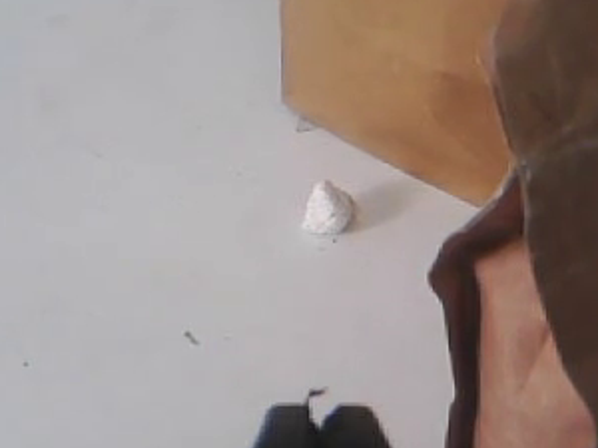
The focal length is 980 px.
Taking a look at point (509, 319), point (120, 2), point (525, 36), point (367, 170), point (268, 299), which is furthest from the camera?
point (120, 2)

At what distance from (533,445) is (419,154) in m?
0.20

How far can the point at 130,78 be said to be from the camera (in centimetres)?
45.8

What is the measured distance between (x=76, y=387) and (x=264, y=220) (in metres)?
0.09

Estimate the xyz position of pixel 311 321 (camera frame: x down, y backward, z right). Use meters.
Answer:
(0.032, -0.325, 0.004)

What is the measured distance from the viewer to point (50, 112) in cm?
44.7

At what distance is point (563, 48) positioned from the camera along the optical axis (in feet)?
0.43

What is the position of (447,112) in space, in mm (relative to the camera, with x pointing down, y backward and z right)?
(-39, -338, 51)

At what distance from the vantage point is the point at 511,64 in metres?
0.13

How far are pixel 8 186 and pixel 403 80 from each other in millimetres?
173

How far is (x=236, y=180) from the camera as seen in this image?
388 millimetres

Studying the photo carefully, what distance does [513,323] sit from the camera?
6.58 inches

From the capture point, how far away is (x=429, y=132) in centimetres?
35.2

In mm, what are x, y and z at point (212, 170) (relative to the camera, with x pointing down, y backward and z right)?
(-22, -395, -35)

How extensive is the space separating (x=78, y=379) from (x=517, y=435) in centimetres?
18.1

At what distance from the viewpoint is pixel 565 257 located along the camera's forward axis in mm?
147

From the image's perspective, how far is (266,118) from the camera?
1.366 ft

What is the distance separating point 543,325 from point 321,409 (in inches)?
5.80

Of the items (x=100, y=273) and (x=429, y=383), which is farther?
(x=100, y=273)

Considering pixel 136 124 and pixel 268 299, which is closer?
pixel 268 299

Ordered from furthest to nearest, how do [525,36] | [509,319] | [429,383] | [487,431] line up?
[429,383], [487,431], [509,319], [525,36]

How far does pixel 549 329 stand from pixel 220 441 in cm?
15.9

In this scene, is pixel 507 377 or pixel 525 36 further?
pixel 507 377
